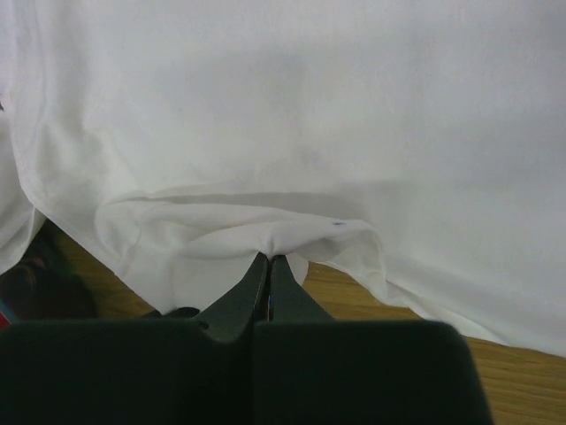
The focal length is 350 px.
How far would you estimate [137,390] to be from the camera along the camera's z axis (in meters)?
0.03

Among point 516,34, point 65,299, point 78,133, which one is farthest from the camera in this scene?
point 65,299

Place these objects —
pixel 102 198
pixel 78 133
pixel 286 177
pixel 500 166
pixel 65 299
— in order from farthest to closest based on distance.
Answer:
pixel 65 299, pixel 102 198, pixel 78 133, pixel 286 177, pixel 500 166

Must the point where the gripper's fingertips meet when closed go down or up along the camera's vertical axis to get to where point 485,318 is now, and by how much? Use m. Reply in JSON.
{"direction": "down", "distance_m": 0.043}

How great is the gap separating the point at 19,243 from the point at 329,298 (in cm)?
24.2

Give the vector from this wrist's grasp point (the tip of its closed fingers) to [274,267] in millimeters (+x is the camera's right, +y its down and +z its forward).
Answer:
(2, -1, -25)

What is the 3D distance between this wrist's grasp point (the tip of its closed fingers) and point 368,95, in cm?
10.0

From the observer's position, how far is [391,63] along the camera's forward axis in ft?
0.56

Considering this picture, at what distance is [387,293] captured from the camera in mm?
219

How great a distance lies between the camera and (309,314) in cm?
8.2

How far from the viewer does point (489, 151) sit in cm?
17.1

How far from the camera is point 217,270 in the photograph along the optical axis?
267mm

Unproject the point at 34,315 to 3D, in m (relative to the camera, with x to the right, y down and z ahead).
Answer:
(-0.223, 0.090, 0.305)

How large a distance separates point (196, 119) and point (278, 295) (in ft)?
0.53

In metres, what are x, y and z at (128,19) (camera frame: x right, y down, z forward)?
(-0.096, -0.120, 0.211)

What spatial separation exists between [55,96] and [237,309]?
24.6 centimetres

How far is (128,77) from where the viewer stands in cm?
22.9

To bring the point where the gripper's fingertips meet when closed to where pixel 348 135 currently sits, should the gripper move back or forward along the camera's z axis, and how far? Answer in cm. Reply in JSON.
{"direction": "forward", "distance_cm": 4.4}

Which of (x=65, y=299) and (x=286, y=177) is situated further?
(x=65, y=299)

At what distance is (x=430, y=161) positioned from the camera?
0.18 m

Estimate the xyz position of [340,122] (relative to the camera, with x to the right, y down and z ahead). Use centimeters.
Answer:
(3.0, -5.1, 19.2)

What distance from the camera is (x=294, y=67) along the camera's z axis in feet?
0.62

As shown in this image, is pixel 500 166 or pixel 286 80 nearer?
pixel 500 166

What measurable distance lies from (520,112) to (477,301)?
110 millimetres

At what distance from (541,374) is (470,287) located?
74 millimetres

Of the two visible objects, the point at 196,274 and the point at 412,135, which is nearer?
the point at 412,135

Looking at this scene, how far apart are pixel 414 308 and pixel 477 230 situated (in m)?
0.06
